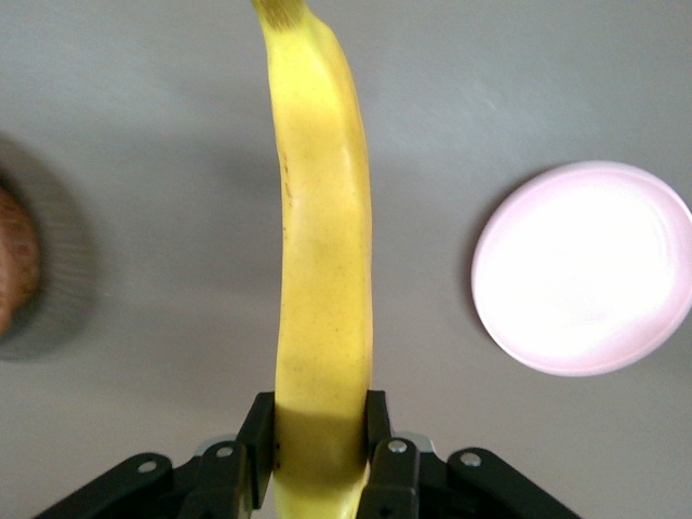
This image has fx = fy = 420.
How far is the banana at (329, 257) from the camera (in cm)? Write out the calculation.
Physical span: about 2.9 cm
Edge pixels: (282, 260), (369, 256)
Span in the image = sqrt((369 - 282)^2 + (260 - 256)^2) = 87 px
Depth = focal length * physical span / span in the image = 420 * 2.9 / 87 = 14.0 cm
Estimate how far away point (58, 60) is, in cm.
38.4
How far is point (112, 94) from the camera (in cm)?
38.9
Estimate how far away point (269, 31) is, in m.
0.135
